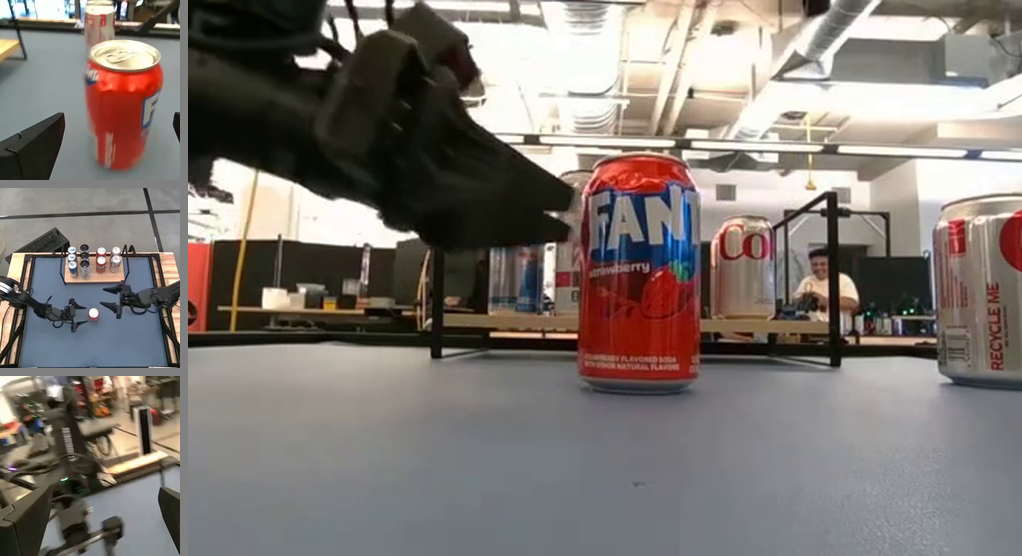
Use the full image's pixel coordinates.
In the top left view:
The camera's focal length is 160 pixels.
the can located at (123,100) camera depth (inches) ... 5
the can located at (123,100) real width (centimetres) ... 6
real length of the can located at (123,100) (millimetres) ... 128
